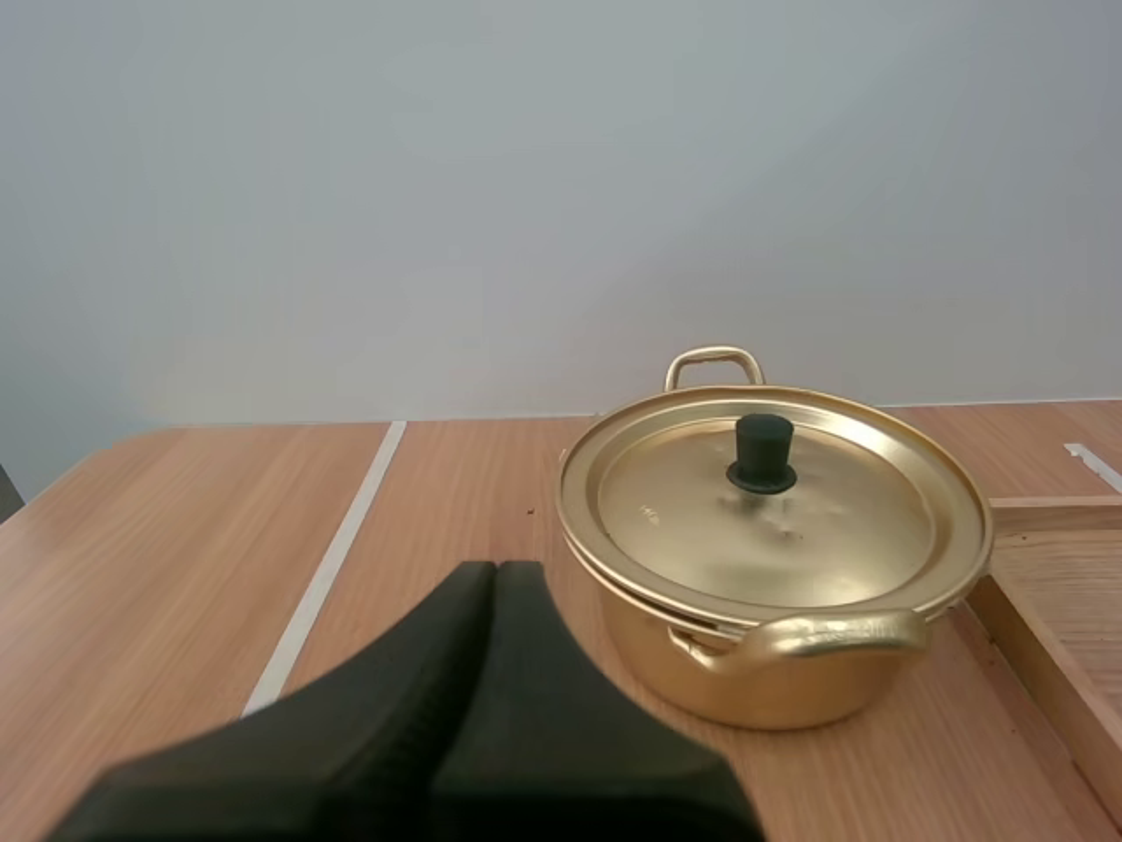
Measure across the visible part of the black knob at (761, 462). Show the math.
Physical size ≈ 3.1 cm
Edges: (761, 414), (761, 493)
Size in pixels = 493 − 414 = 79 px
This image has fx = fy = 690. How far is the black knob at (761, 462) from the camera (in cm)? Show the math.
Distance = focal length × physical size / size in pixels = 690 × 3.1 / 79 = 27.1 cm
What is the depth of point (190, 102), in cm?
39.7
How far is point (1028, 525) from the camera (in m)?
0.343
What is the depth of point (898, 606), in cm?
21.5
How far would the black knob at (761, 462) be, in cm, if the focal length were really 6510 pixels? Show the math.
Distance = focal length × physical size / size in pixels = 6510 × 3.1 / 79 = 255.5 cm
